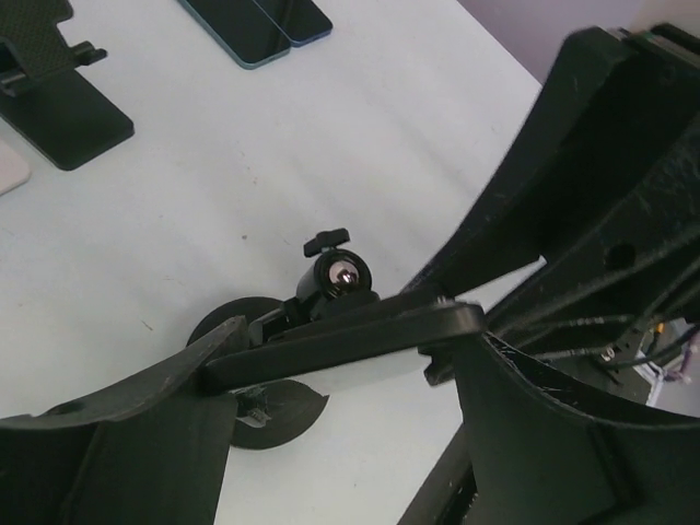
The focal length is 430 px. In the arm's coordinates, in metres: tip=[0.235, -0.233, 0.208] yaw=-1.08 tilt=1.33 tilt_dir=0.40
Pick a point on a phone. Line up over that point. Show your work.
Phone: pixel (236, 22)
Spot straight below the gripper: (259, 395)
Offset right in the picture: about -0.060 m
Offset up in the picture: about 0.377 m
Picture right, in the arm's axes = (cos(yaw), sin(yaw)) = (cos(-1.08), sin(-1.08)) = (0.471, -0.882)
Picture up, in the arm's axes = (-sin(yaw), cos(yaw)) = (0.882, 0.471)
Move = offset right * picture right + offset up * picture up = -0.060 * (0.471, -0.882) + 0.377 * (0.882, 0.471) = (0.304, 0.230) m
Target = tip + move = (0.235, -0.233) + (0.304, 0.230) = (0.539, -0.003) m
Length of the move = sqrt(0.304^2 + 0.230^2) = 0.381 m
Already lined up (within 0.02 m)? 0.381 >= 0.02, so no
